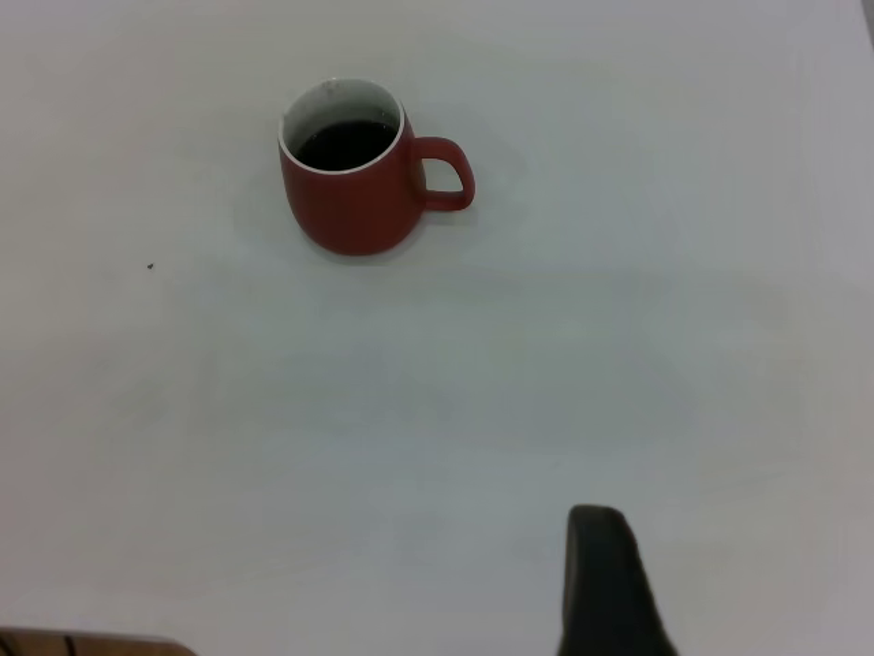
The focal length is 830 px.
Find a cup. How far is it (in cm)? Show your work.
Pixel: (357, 171)
Endpoints: (323, 82), (406, 236)
Size in pixels = √((406 − 323)² + (236 − 82)²) = 175 px
Physical size ≈ 11.2 cm
Distance from the camera = focal length × physical size ÷ size in pixels = 830 × 11.2 ÷ 175 = 53.1 cm
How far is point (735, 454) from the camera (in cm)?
49.1
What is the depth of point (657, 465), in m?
0.490
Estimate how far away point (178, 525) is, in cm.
48.4
